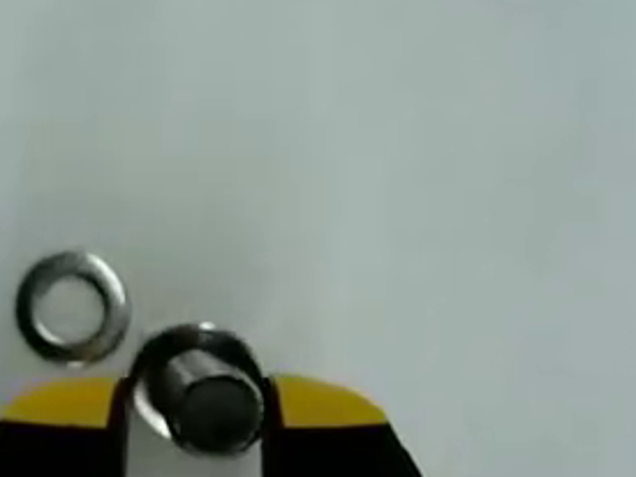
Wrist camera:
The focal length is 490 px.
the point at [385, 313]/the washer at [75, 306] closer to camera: The washer at [75, 306].
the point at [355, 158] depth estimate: 7.0 inches.
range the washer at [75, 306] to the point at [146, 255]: 1.1 inches.
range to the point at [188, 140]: 6.2 inches.
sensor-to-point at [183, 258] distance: 5.9 inches.
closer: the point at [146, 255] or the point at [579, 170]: The point at [146, 255].
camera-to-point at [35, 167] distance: 5.4 inches.
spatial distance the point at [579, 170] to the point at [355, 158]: 5.1 inches.
